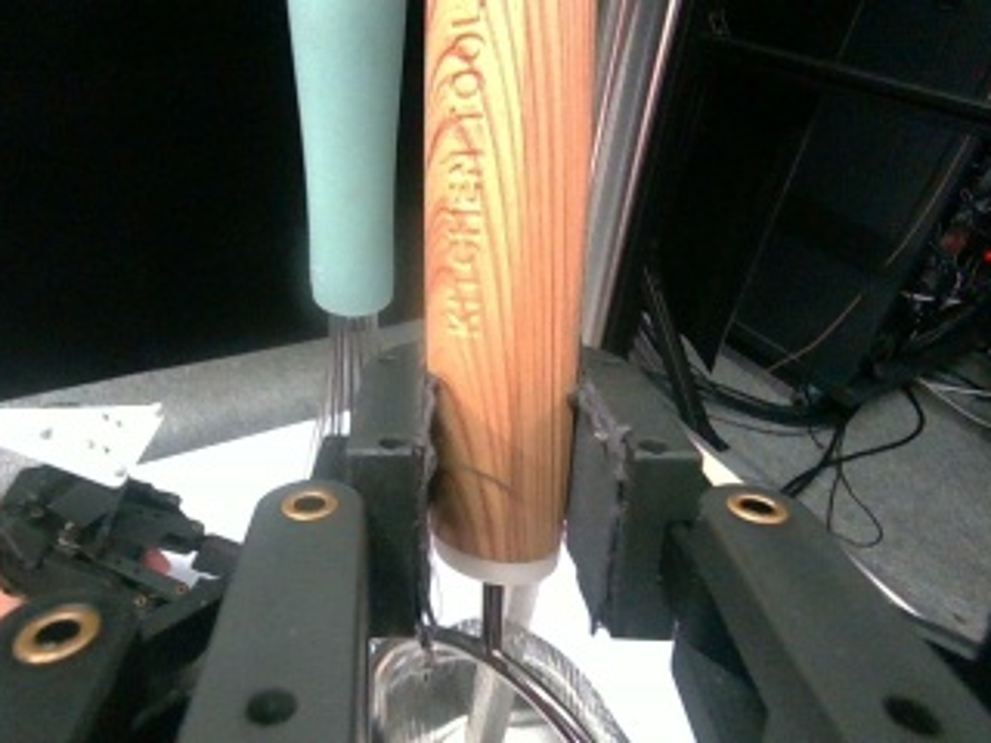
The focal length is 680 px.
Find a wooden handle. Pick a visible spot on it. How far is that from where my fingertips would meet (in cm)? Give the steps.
Where the fingertips would meet: at (479, 410), depth ≈ 11.2 cm
Wooden handle: at (512, 82), depth ≈ 8.4 cm
Forward = object depth - fingertip depth = 8.4 - 11.2 = -2.8 cm
Right of the fingertips ≈ 0.2 cm
Down from the fingertips ≈ -4.3 cm
Total distance = sqrt(forward^2 + right^2 + down^2) = sqrt((-2.8)^2 + 0.2^2 + (-4.3)^2) = 5.1 cm
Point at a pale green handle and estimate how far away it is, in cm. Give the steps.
Location: (342, 255)
Edges: (305, 157), (394, 157)
Size in the image = 394 - 305 = 89 px
Physical size ≈ 1.9 cm
Depth = focal length * physical size / size in the image = 680 * 1.9 / 89 = 14.5 cm
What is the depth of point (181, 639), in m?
0.067
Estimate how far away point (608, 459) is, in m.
0.080
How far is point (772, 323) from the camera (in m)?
1.584
